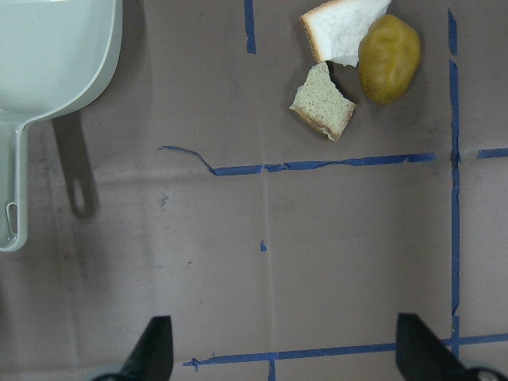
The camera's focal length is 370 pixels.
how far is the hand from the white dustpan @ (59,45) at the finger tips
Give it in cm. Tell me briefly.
The Euclidean distance from the gripper fingertips to the white dustpan @ (59,45) is 42.2 cm.
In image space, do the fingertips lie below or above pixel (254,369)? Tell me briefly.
In the image, the fingertips are above pixel (254,369).
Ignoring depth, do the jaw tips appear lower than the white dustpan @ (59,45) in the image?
Yes.
